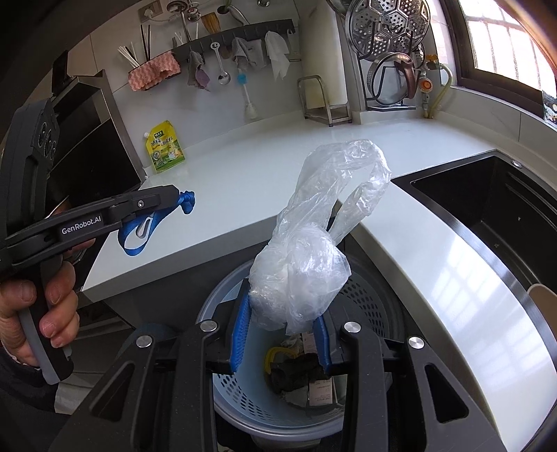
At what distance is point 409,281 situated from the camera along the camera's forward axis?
0.163 m

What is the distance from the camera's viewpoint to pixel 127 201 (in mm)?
114

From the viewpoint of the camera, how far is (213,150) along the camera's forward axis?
690 mm

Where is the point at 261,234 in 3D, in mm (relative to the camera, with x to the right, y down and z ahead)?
(-25, -4, 301)

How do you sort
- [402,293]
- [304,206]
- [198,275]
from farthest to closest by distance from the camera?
[198,275] > [402,293] > [304,206]

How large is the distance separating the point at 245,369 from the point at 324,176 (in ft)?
1.142

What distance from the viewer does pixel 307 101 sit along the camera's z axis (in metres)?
0.659

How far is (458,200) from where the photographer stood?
0.294 m

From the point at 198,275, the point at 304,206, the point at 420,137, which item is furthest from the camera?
the point at 420,137

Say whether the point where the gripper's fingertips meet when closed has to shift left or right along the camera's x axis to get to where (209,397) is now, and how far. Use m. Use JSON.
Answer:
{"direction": "left", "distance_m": 0.022}

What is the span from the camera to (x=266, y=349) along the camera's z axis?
413 mm

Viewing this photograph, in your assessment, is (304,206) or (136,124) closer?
(304,206)

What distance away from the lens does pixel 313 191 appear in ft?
0.419

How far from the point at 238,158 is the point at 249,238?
1.005ft

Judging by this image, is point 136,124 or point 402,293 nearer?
point 402,293

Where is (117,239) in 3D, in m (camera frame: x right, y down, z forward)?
(-0.360, 0.003, 0.375)

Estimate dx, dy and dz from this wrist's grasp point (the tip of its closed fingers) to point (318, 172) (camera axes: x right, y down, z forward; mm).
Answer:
(24, -79, 4)

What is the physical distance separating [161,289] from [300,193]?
30.4cm

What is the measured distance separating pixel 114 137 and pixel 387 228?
2.762 feet

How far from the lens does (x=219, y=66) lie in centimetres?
52.4

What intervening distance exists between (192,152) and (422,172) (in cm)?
73.5

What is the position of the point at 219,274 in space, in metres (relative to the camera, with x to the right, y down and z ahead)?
(-0.096, 0.059, 0.331)

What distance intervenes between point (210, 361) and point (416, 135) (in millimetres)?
602

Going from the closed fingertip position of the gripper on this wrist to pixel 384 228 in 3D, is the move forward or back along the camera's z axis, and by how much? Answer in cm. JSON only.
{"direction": "forward", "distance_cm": 8.9}

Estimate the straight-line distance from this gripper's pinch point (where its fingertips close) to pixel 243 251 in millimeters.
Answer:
192

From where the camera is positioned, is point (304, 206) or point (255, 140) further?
point (255, 140)

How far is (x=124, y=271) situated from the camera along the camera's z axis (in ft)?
0.908
